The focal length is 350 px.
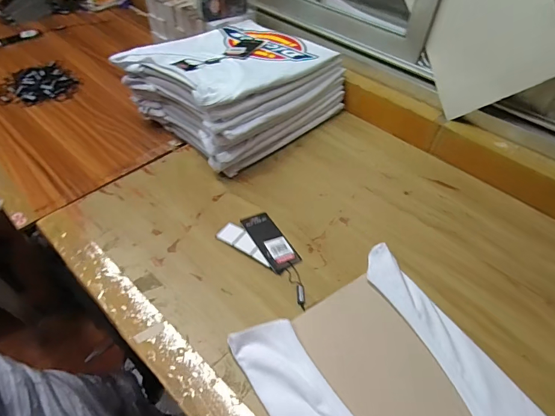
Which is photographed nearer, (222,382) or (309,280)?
(222,382)

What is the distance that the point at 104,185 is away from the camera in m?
0.60

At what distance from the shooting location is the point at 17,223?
1.812 feet

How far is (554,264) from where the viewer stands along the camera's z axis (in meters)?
0.54

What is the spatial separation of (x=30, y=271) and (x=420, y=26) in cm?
135.8

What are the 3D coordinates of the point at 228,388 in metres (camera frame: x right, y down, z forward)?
(-0.055, 0.205, 0.402)

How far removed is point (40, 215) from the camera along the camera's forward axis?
1.864ft

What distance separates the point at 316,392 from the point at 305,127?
1.621 ft

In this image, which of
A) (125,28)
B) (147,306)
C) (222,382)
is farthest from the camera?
(125,28)

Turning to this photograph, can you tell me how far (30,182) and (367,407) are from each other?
25.20 inches

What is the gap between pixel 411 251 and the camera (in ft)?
1.79

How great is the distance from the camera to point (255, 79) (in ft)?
1.94

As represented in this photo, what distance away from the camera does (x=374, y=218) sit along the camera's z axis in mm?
584

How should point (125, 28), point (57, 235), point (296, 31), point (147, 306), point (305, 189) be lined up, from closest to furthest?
point (147, 306)
point (57, 235)
point (305, 189)
point (296, 31)
point (125, 28)

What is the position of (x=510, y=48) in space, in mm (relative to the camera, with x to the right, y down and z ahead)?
(365, -251, 555)

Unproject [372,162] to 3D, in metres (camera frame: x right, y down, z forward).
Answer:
(0.180, -0.086, 0.669)

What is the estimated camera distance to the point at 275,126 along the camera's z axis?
64.9cm

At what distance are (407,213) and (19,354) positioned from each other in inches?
55.97

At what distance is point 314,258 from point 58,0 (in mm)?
1186

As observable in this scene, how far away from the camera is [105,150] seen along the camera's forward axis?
0.68 metres

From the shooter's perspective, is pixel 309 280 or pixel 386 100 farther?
pixel 386 100

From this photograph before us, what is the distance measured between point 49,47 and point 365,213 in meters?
0.95
